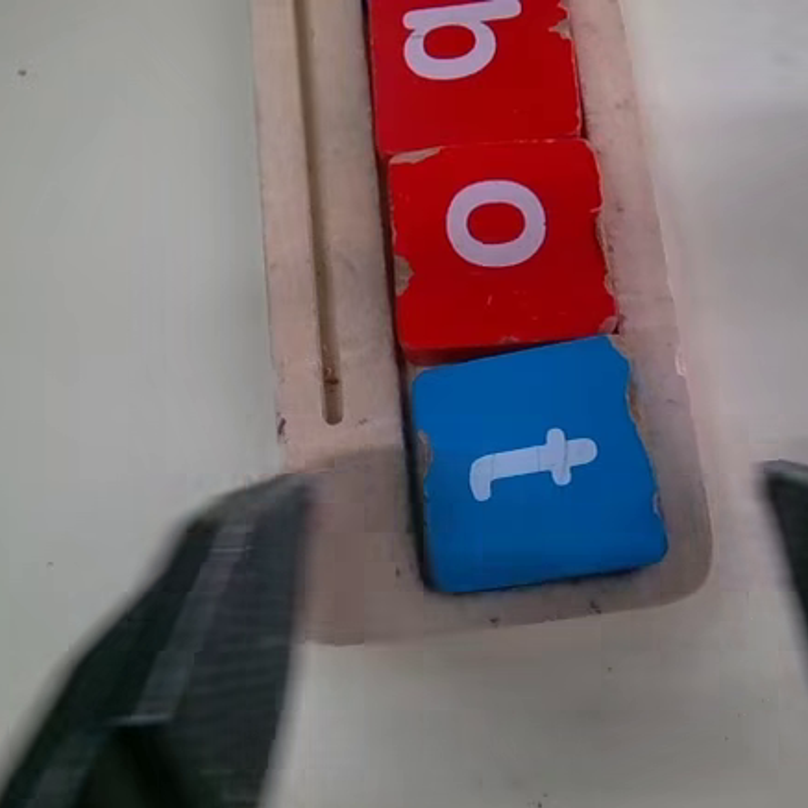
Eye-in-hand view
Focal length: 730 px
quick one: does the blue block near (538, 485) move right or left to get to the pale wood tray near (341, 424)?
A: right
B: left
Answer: B: left
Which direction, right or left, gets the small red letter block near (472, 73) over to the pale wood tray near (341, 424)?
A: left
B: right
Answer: A: left
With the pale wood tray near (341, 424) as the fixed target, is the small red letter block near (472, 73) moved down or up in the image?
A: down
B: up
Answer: A: down
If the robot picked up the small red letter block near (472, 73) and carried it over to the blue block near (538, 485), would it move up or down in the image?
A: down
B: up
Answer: A: down
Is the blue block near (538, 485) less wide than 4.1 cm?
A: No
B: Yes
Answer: B: Yes
